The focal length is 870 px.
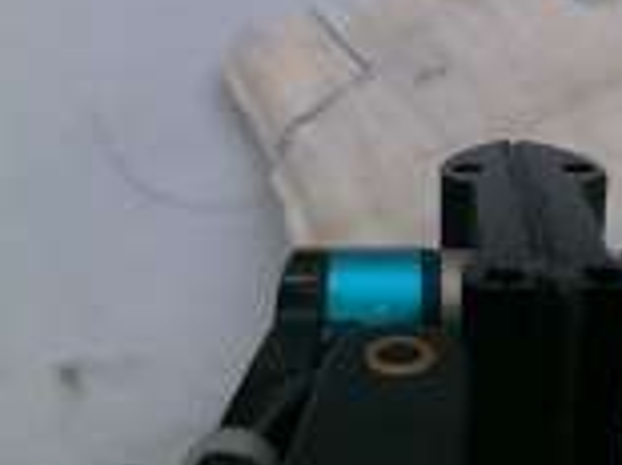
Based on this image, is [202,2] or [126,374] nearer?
[126,374]

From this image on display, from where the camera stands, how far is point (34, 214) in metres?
0.168

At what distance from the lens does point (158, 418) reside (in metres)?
0.143

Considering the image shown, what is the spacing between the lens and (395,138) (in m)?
0.162

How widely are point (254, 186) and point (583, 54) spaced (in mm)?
68

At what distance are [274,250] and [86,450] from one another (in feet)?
0.142

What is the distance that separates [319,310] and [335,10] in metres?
0.110

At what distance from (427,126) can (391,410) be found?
4.07 inches

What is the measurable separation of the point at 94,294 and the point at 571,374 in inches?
3.88

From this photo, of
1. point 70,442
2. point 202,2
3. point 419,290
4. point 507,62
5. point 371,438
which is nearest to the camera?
point 371,438

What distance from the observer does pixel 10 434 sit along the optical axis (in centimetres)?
14.6

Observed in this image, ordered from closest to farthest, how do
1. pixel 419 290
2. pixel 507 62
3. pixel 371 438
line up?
pixel 371 438 < pixel 419 290 < pixel 507 62

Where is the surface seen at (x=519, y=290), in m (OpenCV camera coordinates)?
(0.019, 0.005, 0.078)

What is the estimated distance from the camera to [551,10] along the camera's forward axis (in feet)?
0.560

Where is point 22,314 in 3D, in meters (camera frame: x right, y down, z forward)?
(-0.048, 0.014, 0.157)

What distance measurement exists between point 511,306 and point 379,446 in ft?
0.076

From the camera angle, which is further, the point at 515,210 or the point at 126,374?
the point at 126,374

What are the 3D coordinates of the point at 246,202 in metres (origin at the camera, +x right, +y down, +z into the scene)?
(-0.011, -0.006, 0.160)

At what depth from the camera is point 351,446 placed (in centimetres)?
6.2

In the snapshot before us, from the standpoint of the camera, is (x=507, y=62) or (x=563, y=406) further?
(x=507, y=62)

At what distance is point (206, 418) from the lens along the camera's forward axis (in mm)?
141

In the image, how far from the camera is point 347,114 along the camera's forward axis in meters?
0.166

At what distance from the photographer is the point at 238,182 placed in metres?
0.163
